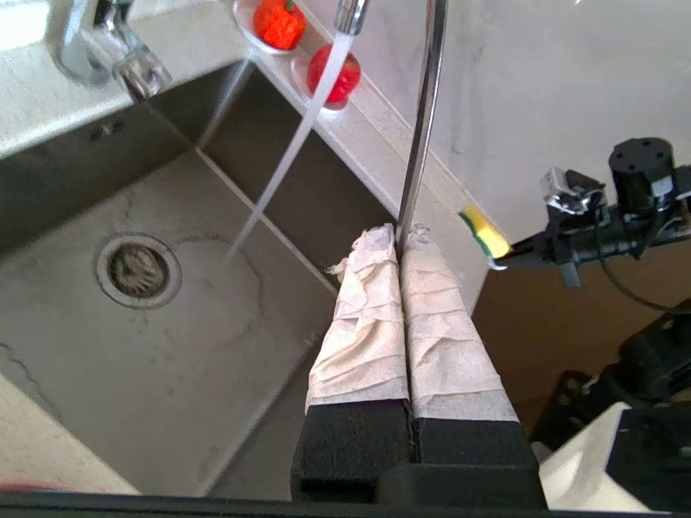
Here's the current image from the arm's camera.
- camera depth of the spot at (x=553, y=96): 66.9 centimetres.
- the spot at (x=535, y=329) camera depth: 153.7 centimetres.
- the spot at (x=119, y=347) z distance from camera: 63.4 centimetres.
- the spot at (x=217, y=321) camera distance: 73.4 centimetres.
- 3D dist the spot at (x=342, y=131) to the spot at (x=450, y=88): 17.9 centimetres.
- the spot at (x=8, y=62) camera range: 46.3 centimetres.
- the spot at (x=450, y=88) range from camera: 73.1 centimetres.
- the spot at (x=342, y=131) depth (from camera): 75.4 centimetres.
